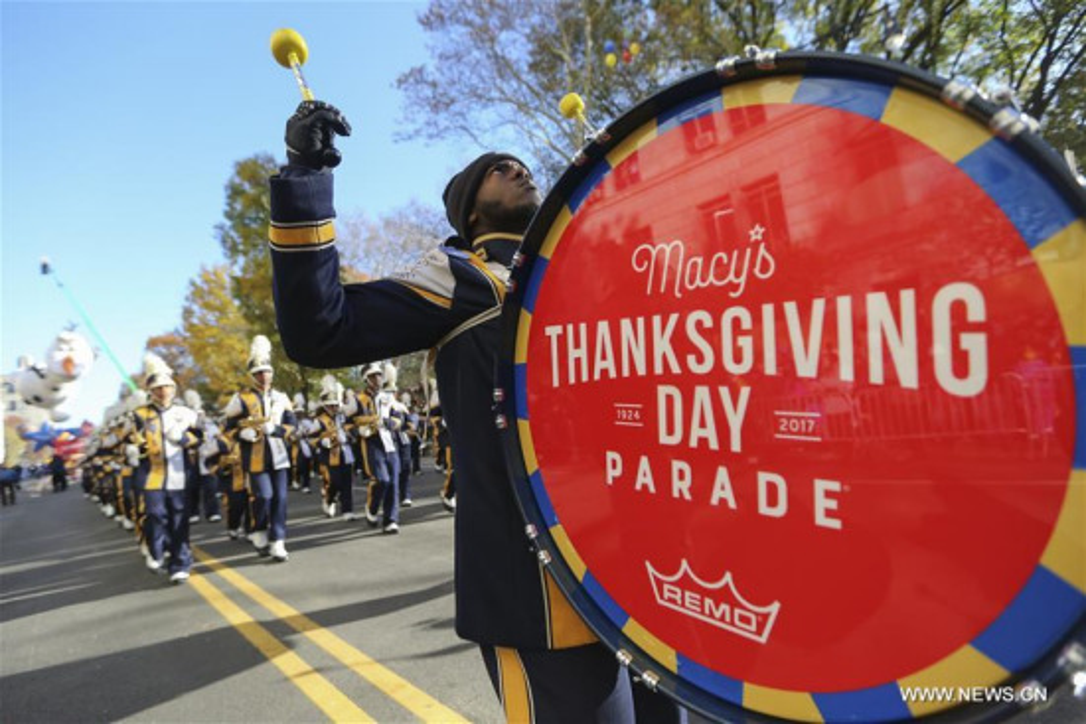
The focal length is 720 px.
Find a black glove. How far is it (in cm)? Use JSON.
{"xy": [314, 135], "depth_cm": 165.2}
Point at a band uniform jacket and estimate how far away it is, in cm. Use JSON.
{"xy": [463, 375], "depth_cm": 175.6}
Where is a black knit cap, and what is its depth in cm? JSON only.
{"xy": [468, 192], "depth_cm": 195.3}
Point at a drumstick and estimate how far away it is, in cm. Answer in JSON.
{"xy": [293, 56], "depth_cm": 180.4}
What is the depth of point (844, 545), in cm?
113.9
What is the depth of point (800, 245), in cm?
118.0
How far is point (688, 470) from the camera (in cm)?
134.3
